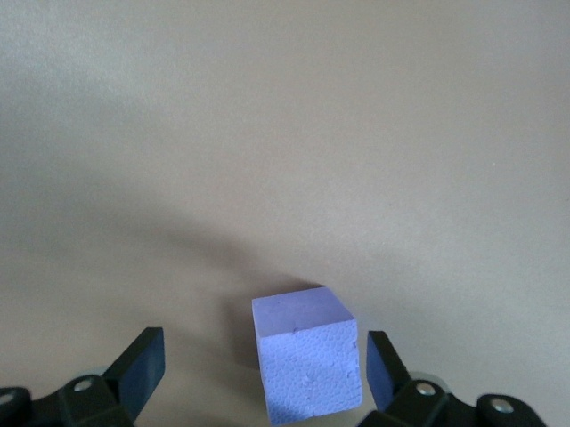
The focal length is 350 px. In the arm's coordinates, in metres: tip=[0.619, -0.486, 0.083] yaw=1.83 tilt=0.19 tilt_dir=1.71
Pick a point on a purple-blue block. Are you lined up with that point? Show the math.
Purple-blue block: at (305, 329)
Where the gripper would land: (250, 290)
Offset right in the picture ≈ 0.027 m
Offset up in the picture ≈ -0.007 m
Picture right, in the arm's axes = (cos(yaw), sin(yaw)) = (cos(1.83), sin(1.83)) = (-0.256, 0.967)
Picture up, in the arm's axes = (-sin(yaw), cos(yaw)) = (-0.967, -0.256)
Move = offset right × picture right + offset up × picture up = 0.027 × (-0.256, 0.967) + (-0.007) × (-0.967, -0.256) = (0.000, 0.028) m
Target = tip + move = (0.619, -0.486) + (0.000, 0.028) = (0.619, -0.458) m
Length of the move = √(0.000² + 0.028²) = 0.028 m
Lined up (within 0.02 m)? 0.028 ≥ 0.02, so no
